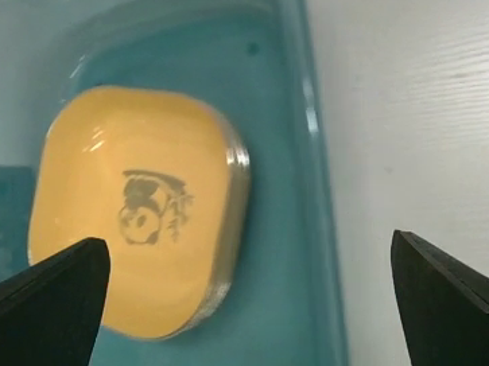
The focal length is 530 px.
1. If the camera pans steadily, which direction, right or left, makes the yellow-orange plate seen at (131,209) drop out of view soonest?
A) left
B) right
B) right
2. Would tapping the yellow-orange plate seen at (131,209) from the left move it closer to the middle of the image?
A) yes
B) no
A) yes
